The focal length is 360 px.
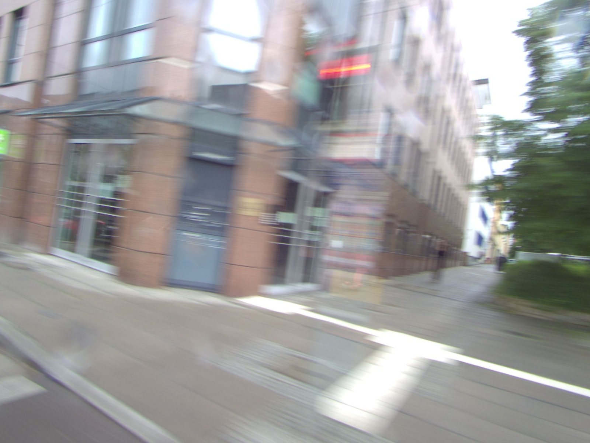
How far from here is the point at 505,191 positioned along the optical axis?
11537 mm

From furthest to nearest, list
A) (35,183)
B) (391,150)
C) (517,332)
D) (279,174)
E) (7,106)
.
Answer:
(7,106), (35,183), (517,332), (279,174), (391,150)

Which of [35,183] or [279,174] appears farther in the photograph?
[35,183]

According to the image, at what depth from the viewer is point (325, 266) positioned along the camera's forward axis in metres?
9.39

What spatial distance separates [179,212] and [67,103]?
397 centimetres

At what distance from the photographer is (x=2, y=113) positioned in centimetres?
918

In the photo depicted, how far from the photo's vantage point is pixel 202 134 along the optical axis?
6.61 meters

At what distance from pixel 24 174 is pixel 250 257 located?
651cm

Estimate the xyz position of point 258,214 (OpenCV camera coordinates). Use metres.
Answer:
(-0.68, -0.12, 6.71)

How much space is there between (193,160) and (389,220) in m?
9.07

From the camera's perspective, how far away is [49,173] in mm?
7965

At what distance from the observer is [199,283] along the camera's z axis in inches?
260

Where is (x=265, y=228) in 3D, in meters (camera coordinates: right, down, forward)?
(-0.55, 0.13, 6.86)

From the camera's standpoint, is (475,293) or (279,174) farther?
(475,293)

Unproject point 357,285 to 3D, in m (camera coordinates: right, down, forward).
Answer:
(0.45, 0.45, 2.63)

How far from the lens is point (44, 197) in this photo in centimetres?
801

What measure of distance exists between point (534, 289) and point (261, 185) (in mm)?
8380

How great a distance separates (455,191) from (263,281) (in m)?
22.6

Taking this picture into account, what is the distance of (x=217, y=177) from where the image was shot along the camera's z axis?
6.69 meters

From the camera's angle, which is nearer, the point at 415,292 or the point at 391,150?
the point at 391,150

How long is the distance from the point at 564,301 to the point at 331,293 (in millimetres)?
6137

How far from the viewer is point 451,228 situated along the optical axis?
26.2 meters

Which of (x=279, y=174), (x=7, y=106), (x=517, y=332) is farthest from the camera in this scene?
(x=7, y=106)
